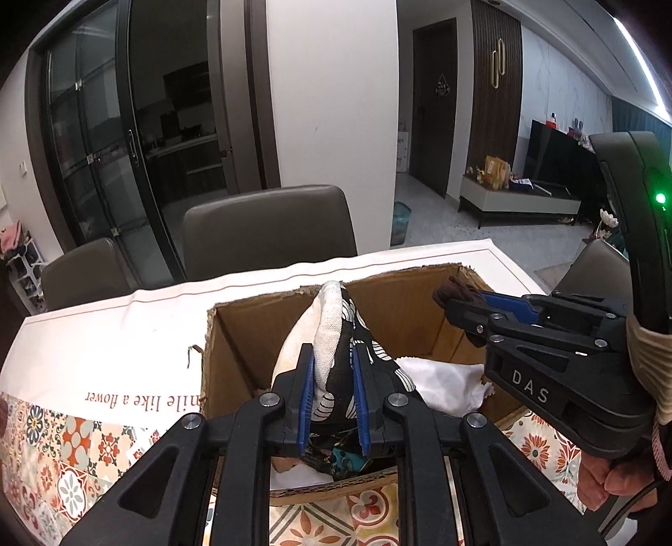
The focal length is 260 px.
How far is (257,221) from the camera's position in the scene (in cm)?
50.4

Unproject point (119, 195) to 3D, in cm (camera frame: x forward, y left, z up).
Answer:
(104.6, 124.4, 52.7)

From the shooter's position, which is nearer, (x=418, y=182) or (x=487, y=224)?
(x=487, y=224)

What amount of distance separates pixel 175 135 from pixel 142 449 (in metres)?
3.666

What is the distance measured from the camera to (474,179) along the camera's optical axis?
193.3 cm

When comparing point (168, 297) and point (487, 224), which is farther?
point (487, 224)

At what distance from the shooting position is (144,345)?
1.114 feet

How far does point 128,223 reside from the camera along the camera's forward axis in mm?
1173

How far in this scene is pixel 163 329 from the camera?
368 millimetres

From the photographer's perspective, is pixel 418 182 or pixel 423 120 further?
pixel 418 182

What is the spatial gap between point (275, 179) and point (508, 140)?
2367 mm

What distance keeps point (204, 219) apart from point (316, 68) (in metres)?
0.899

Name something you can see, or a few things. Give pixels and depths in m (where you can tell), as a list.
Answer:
- open cardboard box (235, 332): 0.213 m
- patterned tile-print cover (55, 454)
- brown braided hair band (452, 292)

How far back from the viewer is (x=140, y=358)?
1.052 ft

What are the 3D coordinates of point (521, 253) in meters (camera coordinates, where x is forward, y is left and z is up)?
(1.777, -1.611, 0.280)

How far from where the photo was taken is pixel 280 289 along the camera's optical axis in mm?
433

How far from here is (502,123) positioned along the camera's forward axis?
67.97 inches

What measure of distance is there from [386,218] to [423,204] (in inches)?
51.12
